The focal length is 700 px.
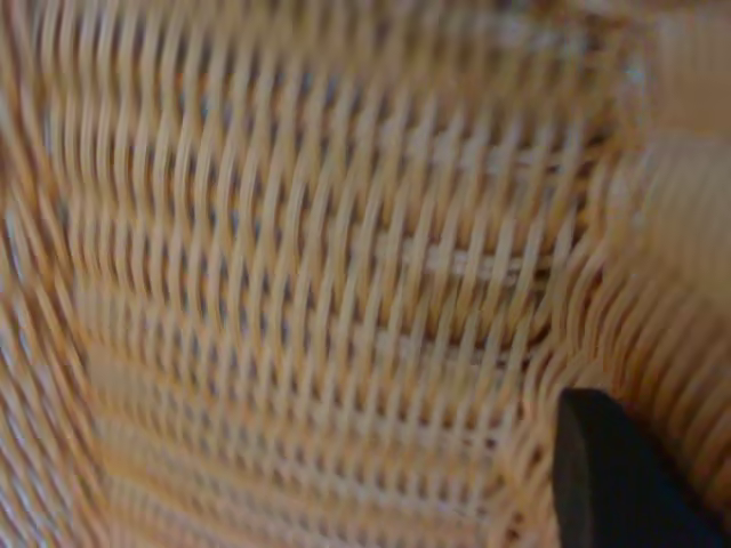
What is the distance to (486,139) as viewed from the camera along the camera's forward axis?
0.417 ft

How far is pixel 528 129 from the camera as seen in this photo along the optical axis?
12.4 centimetres

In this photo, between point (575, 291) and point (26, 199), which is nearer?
point (575, 291)

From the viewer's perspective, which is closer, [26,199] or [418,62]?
[418,62]

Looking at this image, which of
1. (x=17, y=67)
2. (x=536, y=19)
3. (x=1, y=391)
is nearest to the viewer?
(x=536, y=19)

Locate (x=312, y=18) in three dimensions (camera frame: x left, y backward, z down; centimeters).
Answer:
(1.1, -12.6, -4.7)

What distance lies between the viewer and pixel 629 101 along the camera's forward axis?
0.116m

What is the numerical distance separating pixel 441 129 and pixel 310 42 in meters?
0.029

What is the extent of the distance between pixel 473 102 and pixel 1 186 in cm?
11.1

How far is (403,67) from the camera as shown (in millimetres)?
125

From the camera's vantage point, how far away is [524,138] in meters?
0.125

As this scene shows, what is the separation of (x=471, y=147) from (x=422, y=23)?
0.076ft

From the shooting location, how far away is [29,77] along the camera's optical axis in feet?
0.500

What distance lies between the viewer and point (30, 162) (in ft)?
0.535

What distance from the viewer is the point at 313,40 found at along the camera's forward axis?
128 mm

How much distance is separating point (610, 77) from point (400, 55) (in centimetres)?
3.6

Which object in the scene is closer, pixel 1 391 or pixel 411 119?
pixel 411 119

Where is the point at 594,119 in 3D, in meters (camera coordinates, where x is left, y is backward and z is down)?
(-0.038, -0.120, -0.028)

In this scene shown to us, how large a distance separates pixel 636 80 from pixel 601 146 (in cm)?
1.2

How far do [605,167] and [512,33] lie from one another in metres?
0.028

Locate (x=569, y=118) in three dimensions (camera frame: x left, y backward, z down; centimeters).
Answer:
(-3.4, -12.1, -2.8)

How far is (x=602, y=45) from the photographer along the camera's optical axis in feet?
0.374

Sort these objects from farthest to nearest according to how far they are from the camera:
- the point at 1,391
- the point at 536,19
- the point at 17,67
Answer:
the point at 1,391
the point at 17,67
the point at 536,19
